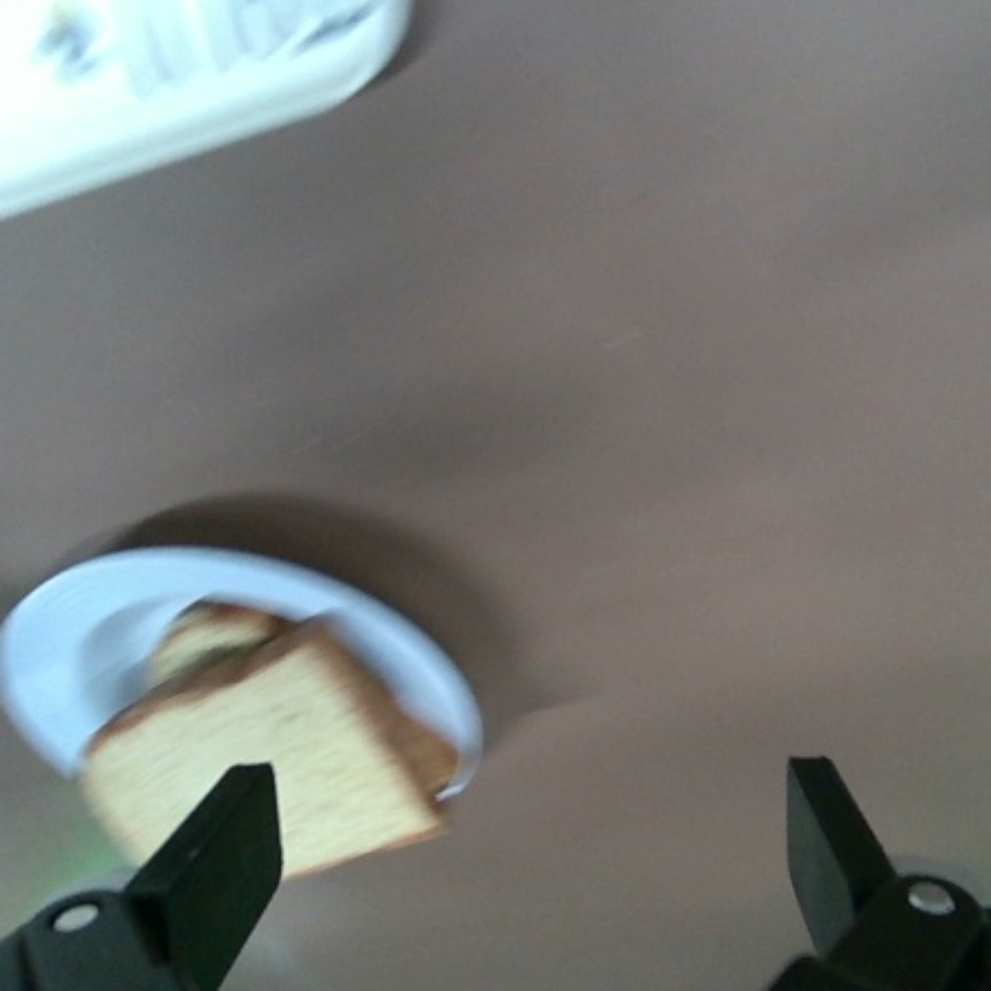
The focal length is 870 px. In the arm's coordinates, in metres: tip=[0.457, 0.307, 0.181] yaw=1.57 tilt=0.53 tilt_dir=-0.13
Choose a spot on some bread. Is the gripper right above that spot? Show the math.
Bread: pixel (293, 701)
Where the gripper would land: (596, 323)
Error right in the image ≈ -0.128 m
Error up in the image ≈ -0.157 m
Image right, in the arm's axes = (cos(yaw), sin(yaw)) = (cos(1.57), sin(1.57)) = (0.001, 1.000)
Image up, in the arm's axes = (-sin(yaw), cos(yaw)) = (-1.000, 0.001)
Move = error right * image right + error up * image up = -0.128 * (0.001, 1.000) + (-0.157) * (-1.000, 0.001) = (0.157, -0.128) m
New position = tip + move = (0.457, 0.307) + (0.157, -0.128) = (0.614, 0.179) m
Length of the move = sqrt(0.157^2 + (-0.128)^2) = 0.203 m
Lined up (within 0.02 m)? 0.203 >= 0.02, so no
